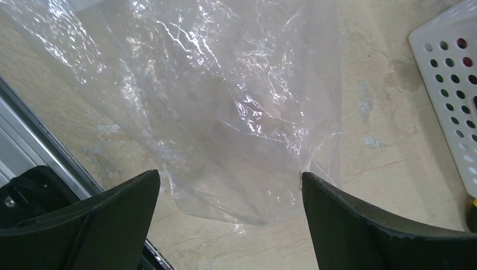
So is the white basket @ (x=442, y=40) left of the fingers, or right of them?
right
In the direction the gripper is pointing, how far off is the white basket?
approximately 10.2cm
